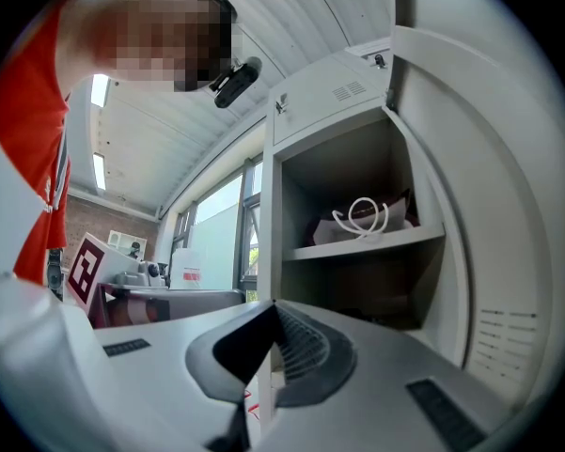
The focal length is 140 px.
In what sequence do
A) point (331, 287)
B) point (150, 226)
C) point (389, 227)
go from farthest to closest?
point (150, 226) → point (331, 287) → point (389, 227)

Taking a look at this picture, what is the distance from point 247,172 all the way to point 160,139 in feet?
4.962

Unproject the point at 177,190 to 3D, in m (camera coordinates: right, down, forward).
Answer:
(-2.127, -0.738, 2.427)

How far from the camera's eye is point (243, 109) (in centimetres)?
138.9

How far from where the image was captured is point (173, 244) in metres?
2.718

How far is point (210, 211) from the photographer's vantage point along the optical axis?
6.940 feet

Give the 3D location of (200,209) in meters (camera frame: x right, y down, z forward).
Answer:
(-1.523, -0.322, 2.409)

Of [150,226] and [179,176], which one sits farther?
[150,226]

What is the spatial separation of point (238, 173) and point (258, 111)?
2.824 ft

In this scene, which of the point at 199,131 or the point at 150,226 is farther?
the point at 150,226

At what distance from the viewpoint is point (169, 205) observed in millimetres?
2793

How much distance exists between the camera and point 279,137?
0.310m

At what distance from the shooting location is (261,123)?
1.325 m

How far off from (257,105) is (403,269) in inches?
75.31

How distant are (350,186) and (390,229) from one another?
21.0 cm

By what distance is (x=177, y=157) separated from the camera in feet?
6.123

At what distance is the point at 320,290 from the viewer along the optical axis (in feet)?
1.424

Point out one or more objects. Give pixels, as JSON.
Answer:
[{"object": "white looped cord", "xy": [368, 215]}]
